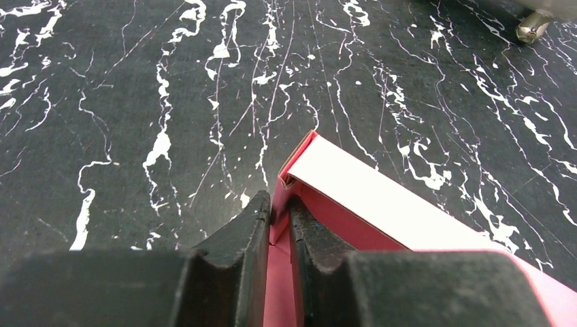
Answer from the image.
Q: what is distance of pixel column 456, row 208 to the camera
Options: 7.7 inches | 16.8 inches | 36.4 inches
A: 7.7 inches
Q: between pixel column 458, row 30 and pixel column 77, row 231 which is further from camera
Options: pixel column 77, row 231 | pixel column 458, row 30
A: pixel column 458, row 30
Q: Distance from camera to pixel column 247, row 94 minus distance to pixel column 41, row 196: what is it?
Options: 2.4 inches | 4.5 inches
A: 2.4 inches
